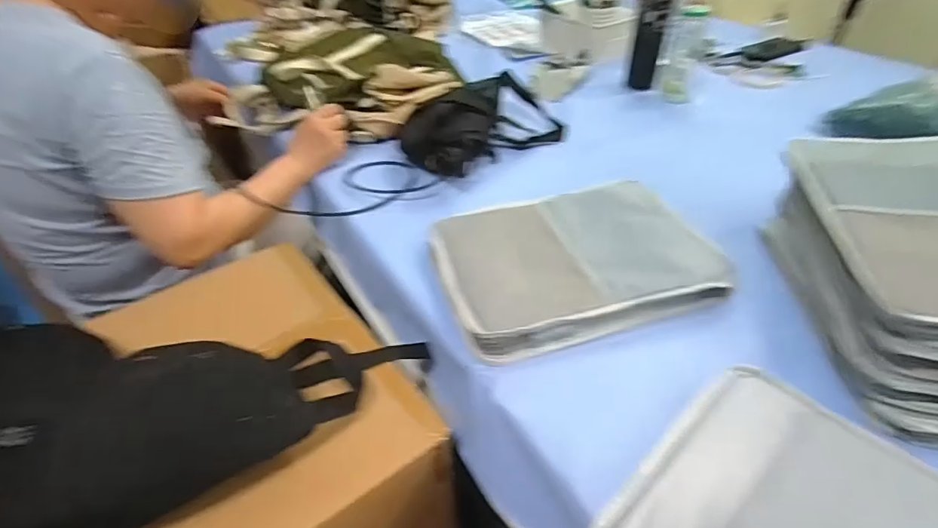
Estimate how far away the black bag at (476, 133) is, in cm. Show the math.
Opposite edges: (402, 152), (538, 103)
Real span ≈ 24.3 cm
Span in the image = √((538 − 402)² + (152 − 103)²) = 145 px
Focal length ≈ 490 px
Depth = focal length × real span / span in the image = 490 × 24.3 / 145 = 82.1 cm
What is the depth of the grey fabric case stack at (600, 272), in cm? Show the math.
Opposite edges: (458, 320), (720, 248)
Real span ≈ 32.5 cm
Span in the image = √((720 − 458)² + (320 − 248)²) = 272 px
Depth = focal length × real span / span in the image = 490 × 32.5 / 272 = 58.5 cm
